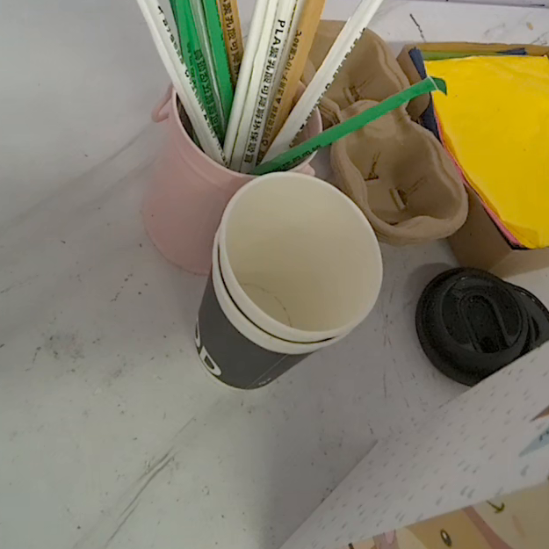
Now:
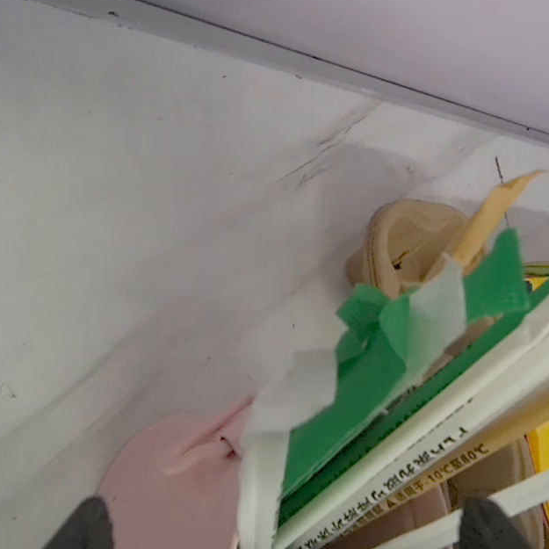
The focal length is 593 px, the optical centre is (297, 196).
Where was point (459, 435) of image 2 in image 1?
[283, 27]
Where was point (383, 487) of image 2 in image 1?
[266, 84]
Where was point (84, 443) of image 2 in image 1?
[134, 176]
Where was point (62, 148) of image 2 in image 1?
[88, 44]
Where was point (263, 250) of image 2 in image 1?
hidden
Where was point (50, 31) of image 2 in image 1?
out of view
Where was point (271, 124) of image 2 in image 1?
hidden
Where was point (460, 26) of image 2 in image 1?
out of view
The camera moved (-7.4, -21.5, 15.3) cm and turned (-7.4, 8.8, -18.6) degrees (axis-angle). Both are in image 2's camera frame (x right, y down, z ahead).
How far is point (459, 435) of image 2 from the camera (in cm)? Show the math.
In image 1: (283, 27)
Lens distortion: small, but non-square pixels can throw off triangulation
Depth ≈ 18.5 cm
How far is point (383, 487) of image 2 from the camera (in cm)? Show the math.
In image 1: (266, 84)
Lens distortion: small, but non-square pixels can throw off triangulation
Depth ≈ 19.9 cm
